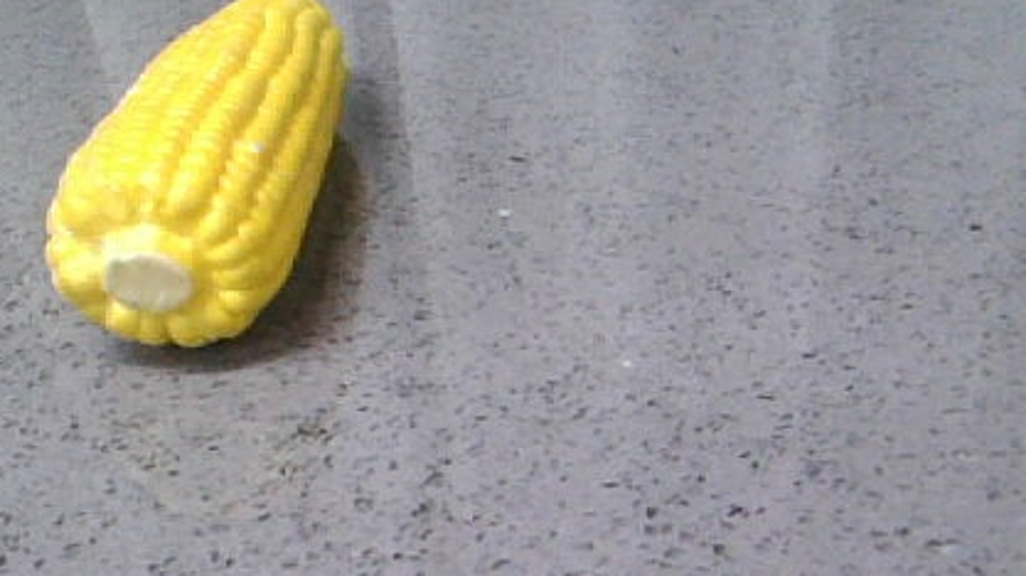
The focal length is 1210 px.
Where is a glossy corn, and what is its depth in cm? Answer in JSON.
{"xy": [205, 163], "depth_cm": 25.0}
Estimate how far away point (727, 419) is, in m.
0.239
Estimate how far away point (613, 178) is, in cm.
33.5
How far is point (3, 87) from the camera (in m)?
0.425
